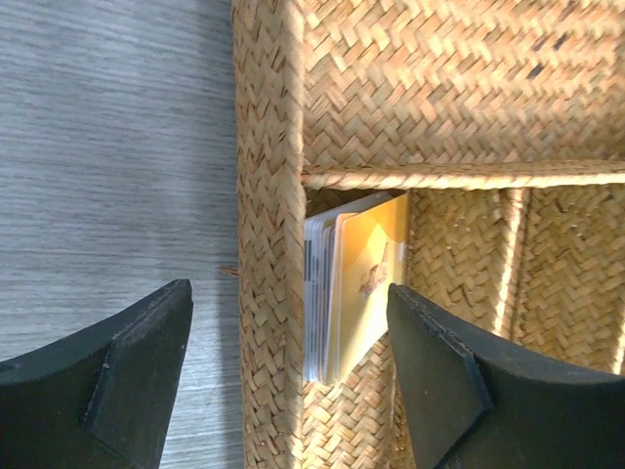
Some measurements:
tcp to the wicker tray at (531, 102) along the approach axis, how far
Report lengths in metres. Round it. Estimated 0.09 metres.
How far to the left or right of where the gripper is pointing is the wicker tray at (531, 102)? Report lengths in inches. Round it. Best guess: 5 inches right.
